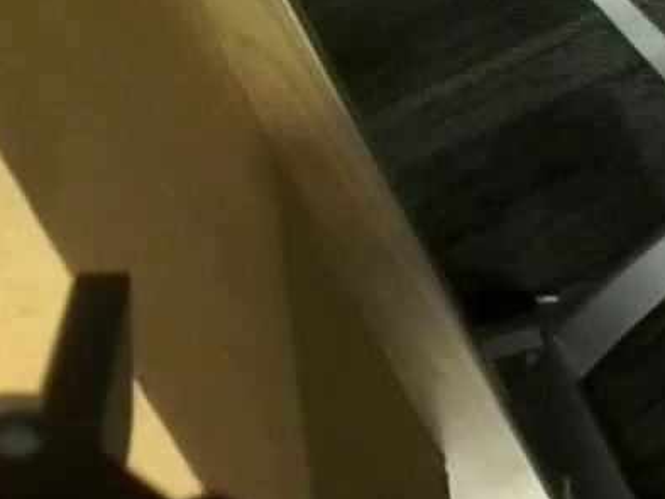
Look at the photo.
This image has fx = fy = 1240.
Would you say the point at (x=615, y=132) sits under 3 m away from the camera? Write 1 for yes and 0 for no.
1
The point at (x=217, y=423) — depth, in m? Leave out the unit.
0.323
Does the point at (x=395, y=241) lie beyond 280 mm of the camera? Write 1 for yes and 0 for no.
1
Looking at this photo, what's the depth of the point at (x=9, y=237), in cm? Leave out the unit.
26.7
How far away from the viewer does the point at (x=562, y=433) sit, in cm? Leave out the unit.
76.9
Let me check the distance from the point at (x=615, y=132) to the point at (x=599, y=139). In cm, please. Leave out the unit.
1.7
